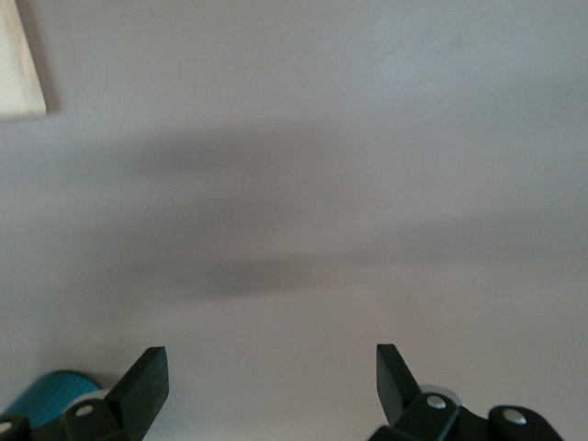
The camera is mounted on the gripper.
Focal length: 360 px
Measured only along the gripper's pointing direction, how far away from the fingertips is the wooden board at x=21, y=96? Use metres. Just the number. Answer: 0.099
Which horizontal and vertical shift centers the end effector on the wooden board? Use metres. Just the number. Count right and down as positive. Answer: (-0.179, -0.137)
